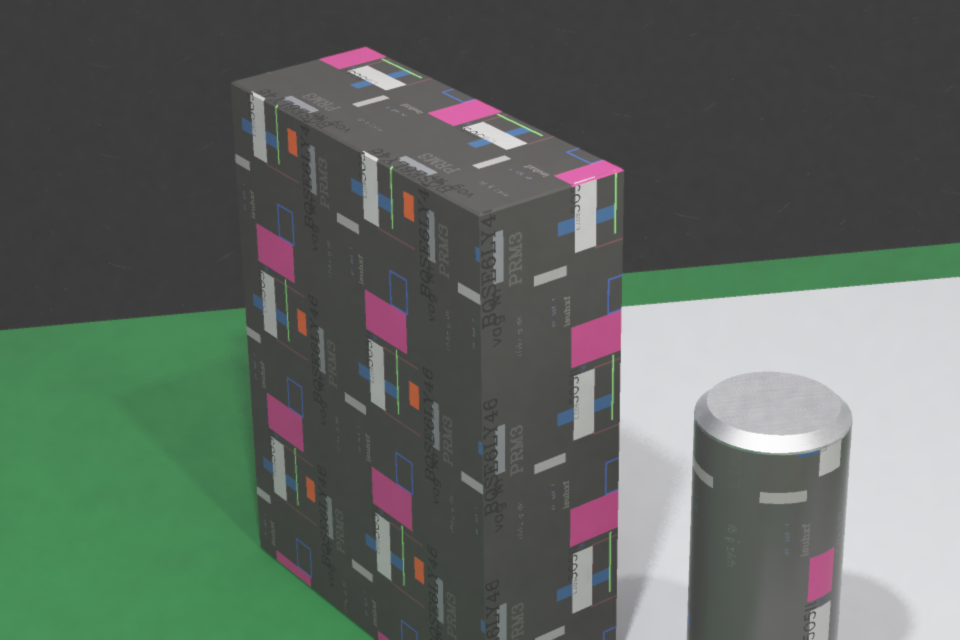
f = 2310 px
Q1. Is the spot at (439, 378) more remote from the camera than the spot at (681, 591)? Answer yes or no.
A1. No.

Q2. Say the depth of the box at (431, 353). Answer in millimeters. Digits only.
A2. 796

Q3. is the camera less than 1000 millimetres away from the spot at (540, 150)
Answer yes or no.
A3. Yes.

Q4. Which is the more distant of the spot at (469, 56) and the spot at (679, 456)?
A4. spot at (469, 56)

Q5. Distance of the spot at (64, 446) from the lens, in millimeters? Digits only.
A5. 1029

